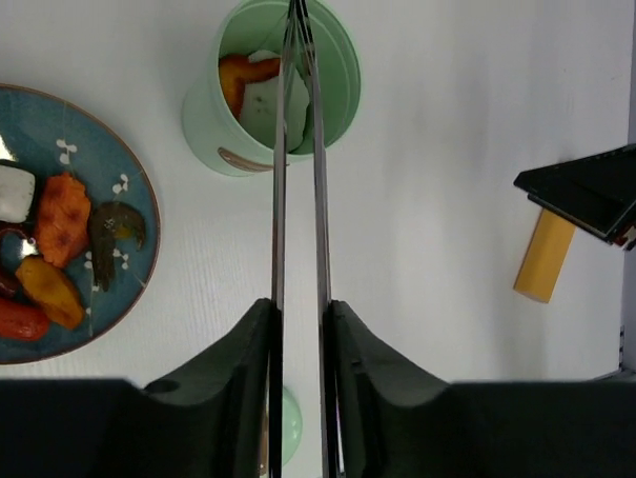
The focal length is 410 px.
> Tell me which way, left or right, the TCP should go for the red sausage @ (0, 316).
Left
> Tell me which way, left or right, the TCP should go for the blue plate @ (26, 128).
Left
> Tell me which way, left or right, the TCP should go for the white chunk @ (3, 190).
Left
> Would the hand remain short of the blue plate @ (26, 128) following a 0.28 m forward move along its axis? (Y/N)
N
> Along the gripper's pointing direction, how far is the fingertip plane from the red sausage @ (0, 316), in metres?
0.081 m
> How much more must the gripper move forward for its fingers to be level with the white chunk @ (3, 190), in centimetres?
15.3 cm
